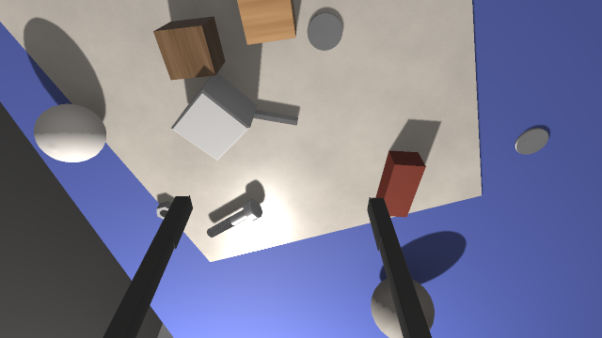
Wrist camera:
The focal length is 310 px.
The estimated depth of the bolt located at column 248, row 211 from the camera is 277 millimeters.
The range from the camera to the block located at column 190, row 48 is 182 millimeters.
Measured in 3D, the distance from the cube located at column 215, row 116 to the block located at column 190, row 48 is 43 millimeters.
